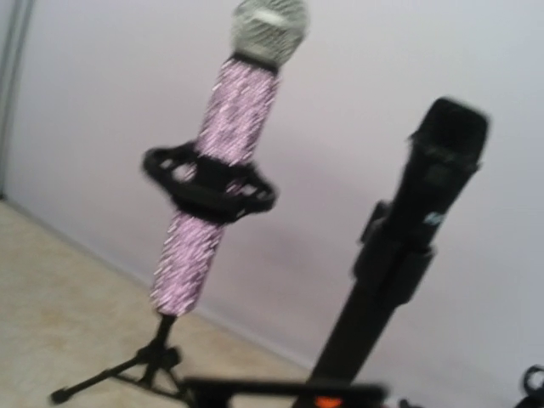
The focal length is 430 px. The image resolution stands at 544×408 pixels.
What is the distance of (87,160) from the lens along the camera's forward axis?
690 millimetres

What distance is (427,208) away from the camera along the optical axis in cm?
26.1

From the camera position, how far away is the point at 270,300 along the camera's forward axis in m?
0.654

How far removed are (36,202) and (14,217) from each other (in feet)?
0.187

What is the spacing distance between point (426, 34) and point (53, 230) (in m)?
0.685

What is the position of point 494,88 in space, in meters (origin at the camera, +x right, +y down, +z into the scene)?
(0.290, -0.148, 0.508)

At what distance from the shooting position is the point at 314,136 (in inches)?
22.97

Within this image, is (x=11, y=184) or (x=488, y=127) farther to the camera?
(x=11, y=184)

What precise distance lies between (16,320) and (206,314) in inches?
11.55

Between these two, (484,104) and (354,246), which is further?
(354,246)

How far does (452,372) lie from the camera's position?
23.78 inches

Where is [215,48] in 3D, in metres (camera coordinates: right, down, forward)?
(-0.073, -0.220, 0.588)

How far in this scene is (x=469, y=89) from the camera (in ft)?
1.697

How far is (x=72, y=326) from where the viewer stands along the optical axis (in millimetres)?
533

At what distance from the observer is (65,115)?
0.685 m

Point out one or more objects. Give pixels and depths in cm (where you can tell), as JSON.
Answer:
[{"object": "tripod stand", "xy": [157, 361], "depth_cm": 44.9}, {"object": "straight pole", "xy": [365, 323], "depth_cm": 29.5}, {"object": "ring clamp", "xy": [208, 182]}, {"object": "sparkly microphone", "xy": [242, 102], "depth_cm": 27.2}]

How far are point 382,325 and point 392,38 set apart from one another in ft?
1.269

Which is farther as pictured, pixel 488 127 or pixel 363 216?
pixel 363 216
